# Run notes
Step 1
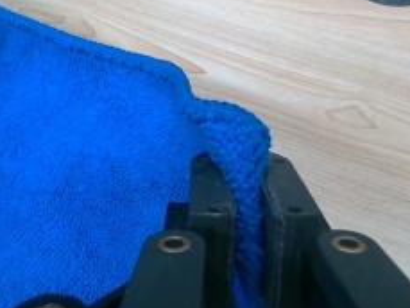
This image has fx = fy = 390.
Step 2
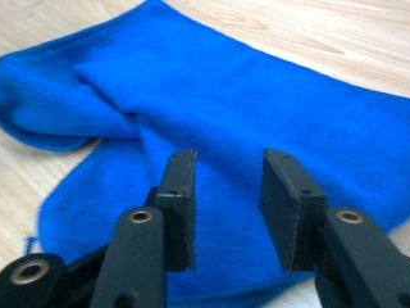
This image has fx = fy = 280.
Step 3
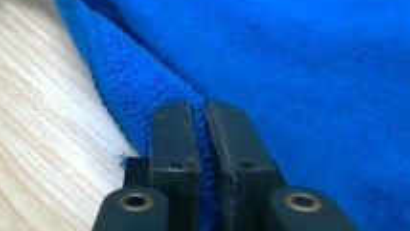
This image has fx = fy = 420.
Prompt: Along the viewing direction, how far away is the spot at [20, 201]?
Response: 145 mm

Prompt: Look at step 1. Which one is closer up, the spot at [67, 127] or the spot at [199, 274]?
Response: the spot at [199, 274]

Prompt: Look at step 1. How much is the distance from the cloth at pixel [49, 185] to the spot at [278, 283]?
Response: 121 mm

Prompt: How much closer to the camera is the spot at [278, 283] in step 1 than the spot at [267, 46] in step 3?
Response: 93 mm

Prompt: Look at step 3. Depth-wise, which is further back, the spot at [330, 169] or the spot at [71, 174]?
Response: the spot at [71, 174]

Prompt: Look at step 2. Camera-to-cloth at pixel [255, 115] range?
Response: 191 mm

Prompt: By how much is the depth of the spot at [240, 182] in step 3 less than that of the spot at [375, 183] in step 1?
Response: 79 mm

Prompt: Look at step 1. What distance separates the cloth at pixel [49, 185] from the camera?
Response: 165 mm

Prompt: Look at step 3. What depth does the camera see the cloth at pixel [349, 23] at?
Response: 171 mm

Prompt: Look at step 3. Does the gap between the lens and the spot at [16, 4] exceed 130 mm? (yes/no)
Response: yes

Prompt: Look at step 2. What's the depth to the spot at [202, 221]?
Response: 151 mm

